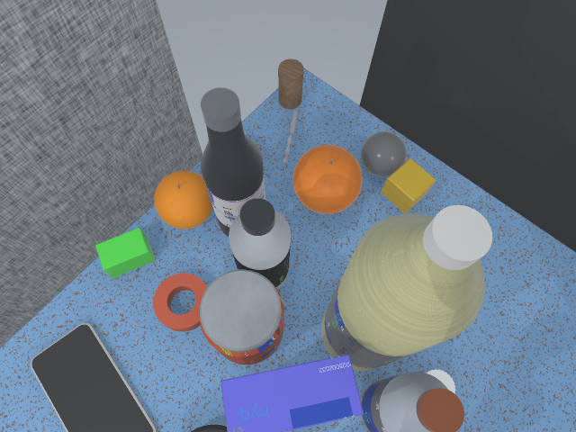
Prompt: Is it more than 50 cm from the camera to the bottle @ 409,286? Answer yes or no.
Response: no

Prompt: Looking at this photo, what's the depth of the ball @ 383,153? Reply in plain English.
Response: The range from the camera to the ball @ 383,153 is 54.2 cm.

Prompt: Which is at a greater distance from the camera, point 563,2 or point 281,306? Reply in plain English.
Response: From the camera's viewpoint, the farther of point 563,2 and point 281,306 is point 563,2.

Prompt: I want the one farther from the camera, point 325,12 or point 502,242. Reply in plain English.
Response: Of the two, point 325,12 and point 502,242, the farther is point 325,12.

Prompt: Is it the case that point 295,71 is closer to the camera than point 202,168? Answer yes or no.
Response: no

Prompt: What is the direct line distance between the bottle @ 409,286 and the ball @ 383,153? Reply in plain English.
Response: A string stretched from the bottle @ 409,286 to the ball @ 383,153 would measure 31.1 cm.

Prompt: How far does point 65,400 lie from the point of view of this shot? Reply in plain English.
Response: The distance between the lens and point 65,400 is 47.1 cm.

